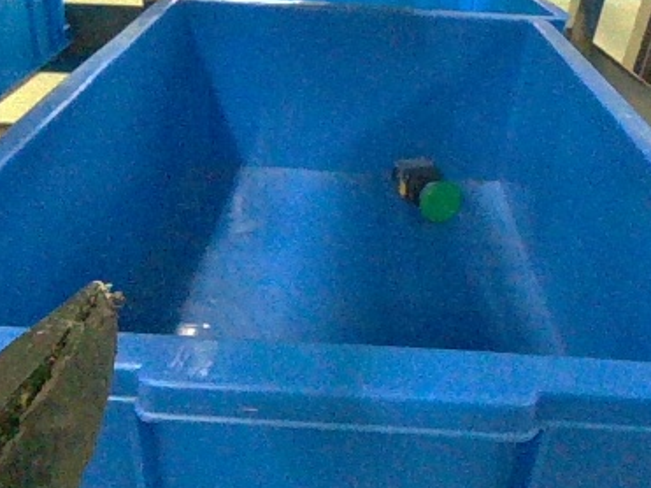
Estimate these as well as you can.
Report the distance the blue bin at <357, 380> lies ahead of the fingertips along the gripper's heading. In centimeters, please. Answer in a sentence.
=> The remaining forward travel before the fingers are even with the blue bin at <357, 380> is 7.5 centimeters.
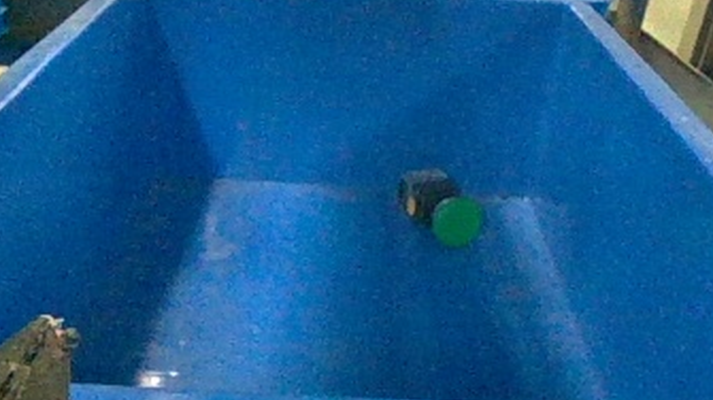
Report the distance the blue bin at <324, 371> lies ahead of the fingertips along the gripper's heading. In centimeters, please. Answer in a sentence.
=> The remaining forward travel before the fingers are even with the blue bin at <324, 371> is 30.7 centimeters.
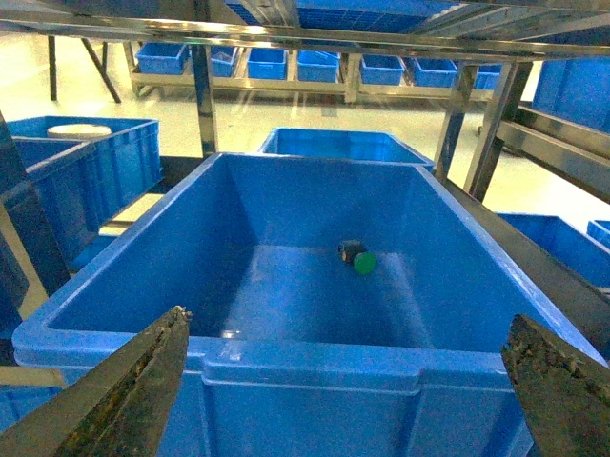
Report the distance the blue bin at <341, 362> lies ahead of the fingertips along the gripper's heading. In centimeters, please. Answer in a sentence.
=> The remaining forward travel before the fingers are even with the blue bin at <341, 362> is 7.4 centimeters.
